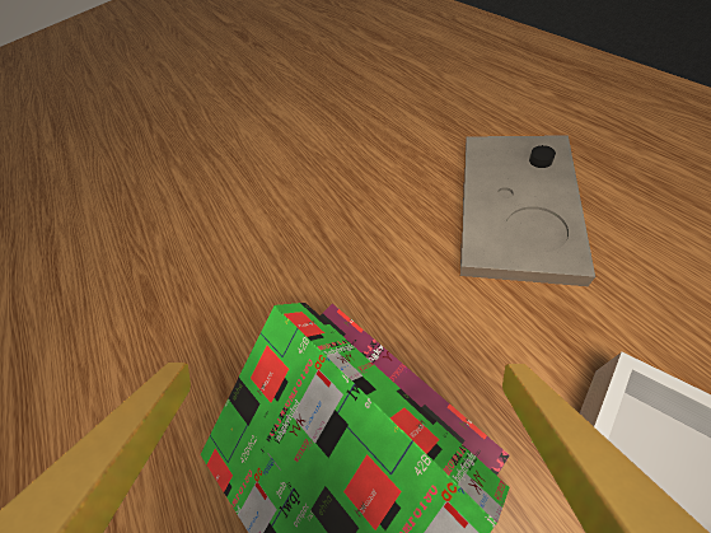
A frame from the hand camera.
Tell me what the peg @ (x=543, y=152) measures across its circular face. 0.021 m.
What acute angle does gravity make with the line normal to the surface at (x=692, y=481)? 0 deg.
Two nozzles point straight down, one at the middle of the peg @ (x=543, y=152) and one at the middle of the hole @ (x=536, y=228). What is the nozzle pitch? 0.084 m.
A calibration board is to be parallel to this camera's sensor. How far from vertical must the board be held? 57 deg.
